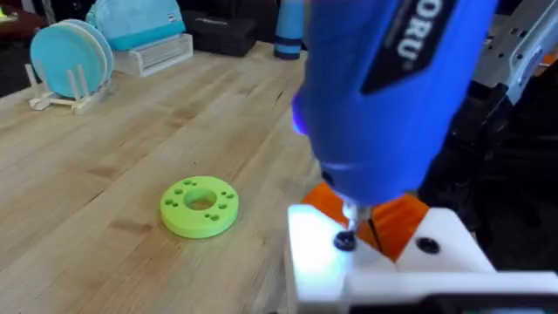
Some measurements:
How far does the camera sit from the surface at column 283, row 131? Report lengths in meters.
Roughly 0.553 meters
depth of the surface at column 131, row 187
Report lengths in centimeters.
Roughly 40.0 centimeters
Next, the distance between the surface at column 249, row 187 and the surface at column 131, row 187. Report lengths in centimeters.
Roughly 14.9 centimeters
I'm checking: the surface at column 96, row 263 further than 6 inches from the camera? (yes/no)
Yes
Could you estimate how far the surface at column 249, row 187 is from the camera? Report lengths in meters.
Roughly 0.423 meters
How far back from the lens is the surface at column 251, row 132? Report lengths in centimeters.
Roughly 53.9 centimeters
